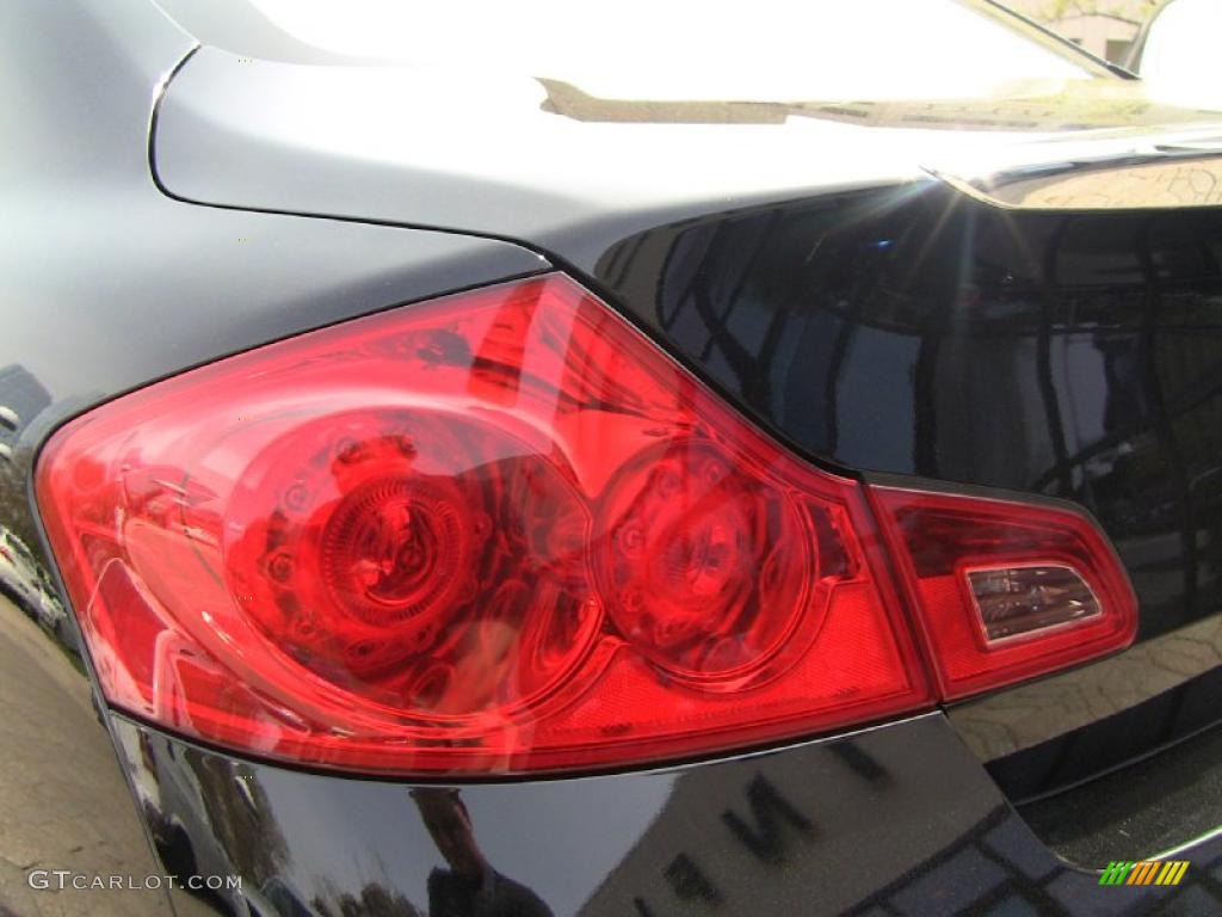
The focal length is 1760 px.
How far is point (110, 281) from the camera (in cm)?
88.8
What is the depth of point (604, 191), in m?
0.824
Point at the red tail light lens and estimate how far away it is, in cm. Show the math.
Position in the image: (529, 554)
Edges: (45, 517), (1130, 605)
Apparent size = √((1130 − 45)² + (605 − 517)²) = 1089 px
Actual size ≈ 50.0 cm
Depth = focal length × actual size / apparent size = 1760 × 50.0 / 1089 = 80.8 cm
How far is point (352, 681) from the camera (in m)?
0.802
